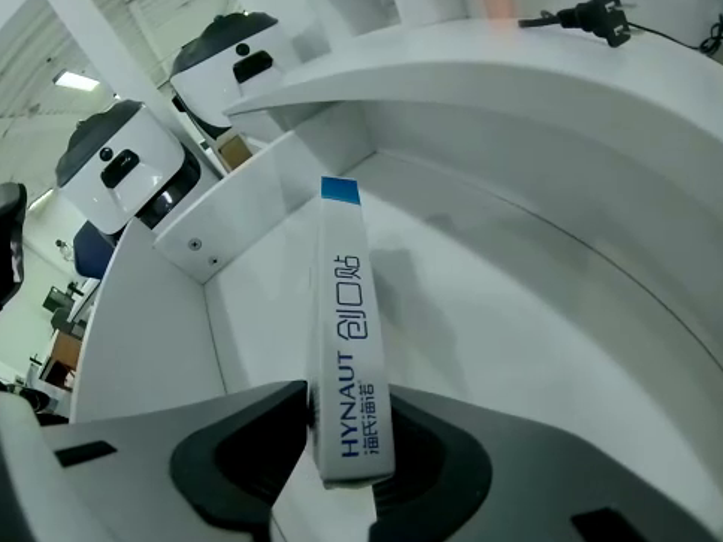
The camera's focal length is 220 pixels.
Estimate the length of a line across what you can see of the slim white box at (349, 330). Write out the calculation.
Physical span: about 2.8 cm
Opposite edges: (314, 333), (380, 328)
Span in pixels = sqrt((380 - 314)^2 + (333 - 328)^2) = 66 px
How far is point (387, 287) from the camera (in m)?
0.17
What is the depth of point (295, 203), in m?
0.27
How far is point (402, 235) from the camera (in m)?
0.19
